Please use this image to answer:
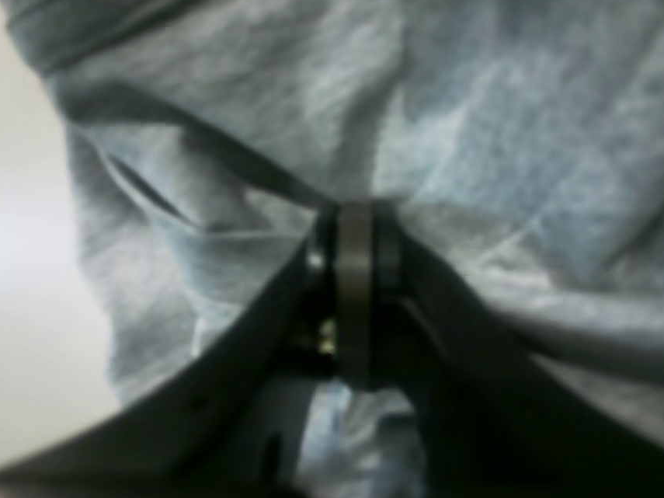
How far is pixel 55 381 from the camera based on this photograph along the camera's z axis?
16.5cm

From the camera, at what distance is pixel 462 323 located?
7.2cm

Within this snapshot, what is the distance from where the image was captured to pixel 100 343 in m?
0.153

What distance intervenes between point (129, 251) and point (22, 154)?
2.10 inches

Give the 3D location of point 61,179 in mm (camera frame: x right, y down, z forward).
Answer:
(-86, -22, 143)

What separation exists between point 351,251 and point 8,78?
5.25 inches

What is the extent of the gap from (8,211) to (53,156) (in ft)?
0.103

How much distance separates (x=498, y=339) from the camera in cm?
6.8

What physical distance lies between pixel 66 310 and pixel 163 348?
4.8 centimetres

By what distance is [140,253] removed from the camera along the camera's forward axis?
13.5 cm

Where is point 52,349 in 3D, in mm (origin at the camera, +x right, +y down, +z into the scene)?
(-102, 37, 163)

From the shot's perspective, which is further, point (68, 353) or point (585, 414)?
point (68, 353)

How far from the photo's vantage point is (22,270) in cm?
16.0

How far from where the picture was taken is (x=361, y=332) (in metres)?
0.092

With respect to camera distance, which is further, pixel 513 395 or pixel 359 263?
pixel 359 263

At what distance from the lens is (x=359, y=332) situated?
9.3 centimetres

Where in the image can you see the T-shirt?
(551, 156)
